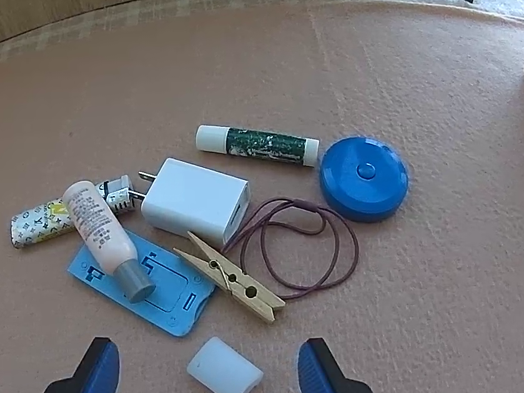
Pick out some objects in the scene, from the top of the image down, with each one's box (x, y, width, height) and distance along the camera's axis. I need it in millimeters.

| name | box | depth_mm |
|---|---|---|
| white cylindrical cap | [195, 125, 34, 29] | 217 |
| green lip balm tube | [195, 125, 124, 42] | 213 |
| blue round tape measure | [319, 137, 89, 85] | 191 |
| white cylindrical cap | [303, 139, 17, 28] | 203 |
| white power adapter | [139, 158, 111, 89] | 193 |
| patterned lighter | [10, 175, 124, 73] | 217 |
| white plastic bottle | [62, 181, 94, 122] | 188 |
| purple elastic cord | [221, 197, 139, 104] | 196 |
| blue plastic card | [67, 232, 148, 105] | 193 |
| wooden clothespin | [174, 232, 111, 91] | 179 |

